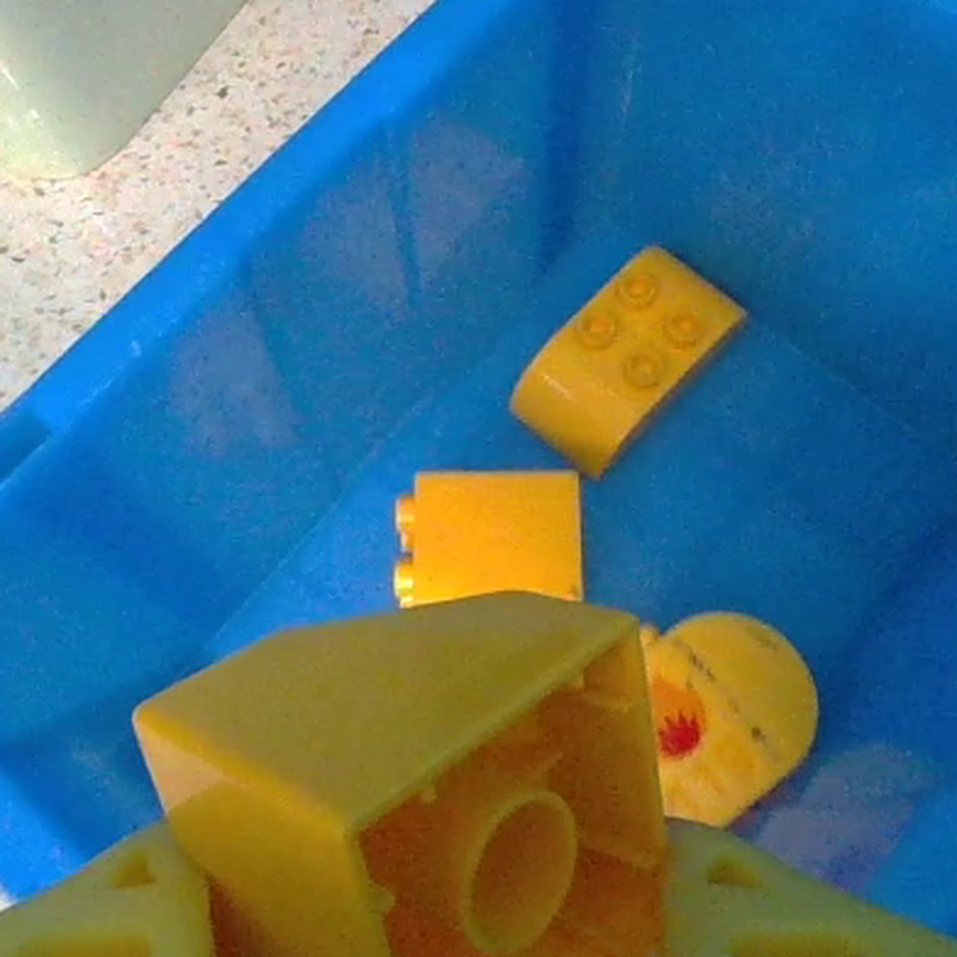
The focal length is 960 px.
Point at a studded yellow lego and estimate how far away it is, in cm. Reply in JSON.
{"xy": [477, 533], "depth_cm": 22.1}
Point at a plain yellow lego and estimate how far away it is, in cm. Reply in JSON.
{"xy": [367, 816], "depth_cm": 6.4}
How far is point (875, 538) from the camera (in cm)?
24.7
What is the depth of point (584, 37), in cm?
20.1
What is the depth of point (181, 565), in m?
0.210
